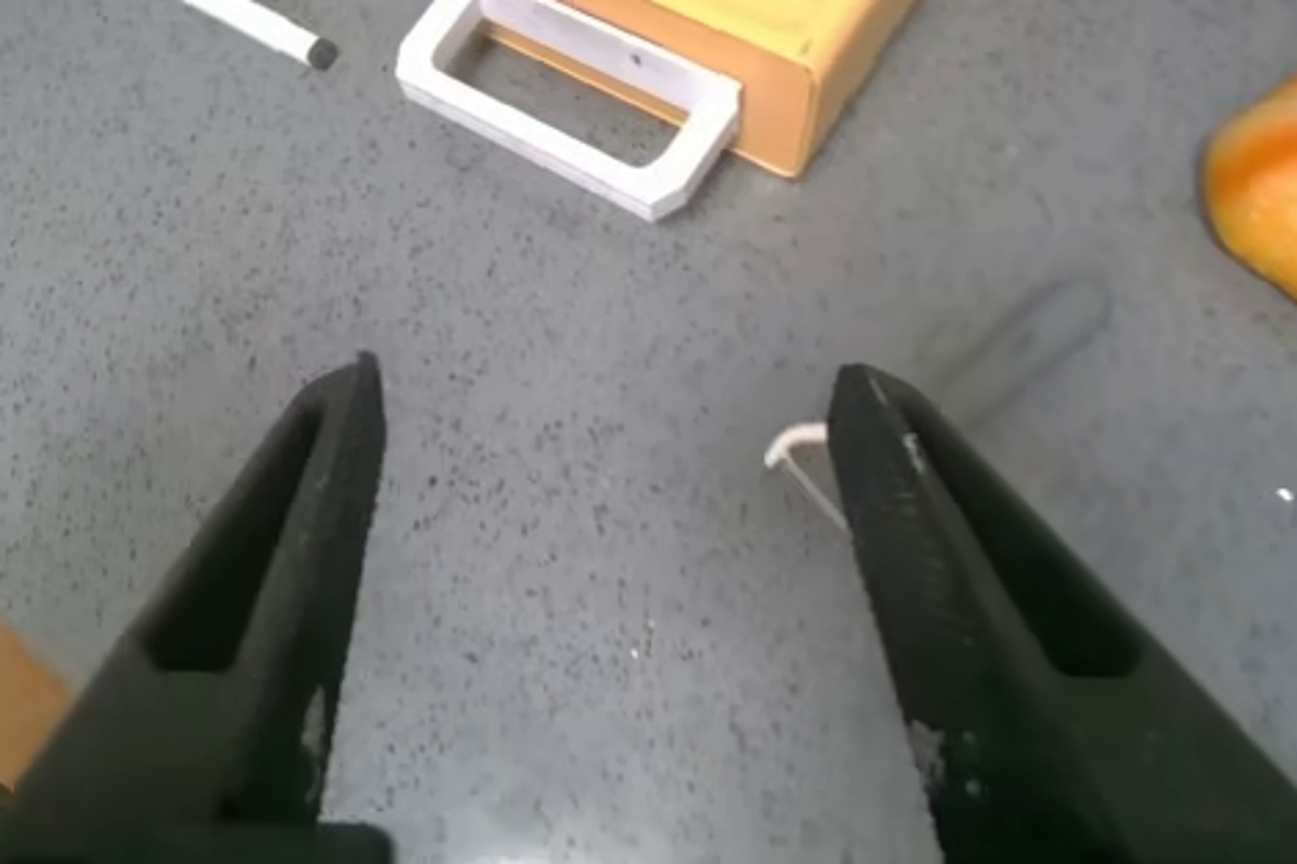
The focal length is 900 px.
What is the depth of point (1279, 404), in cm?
33.2
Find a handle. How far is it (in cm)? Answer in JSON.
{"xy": [649, 189], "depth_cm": 35.4}
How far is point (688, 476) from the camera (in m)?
0.36
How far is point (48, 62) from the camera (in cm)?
48.7
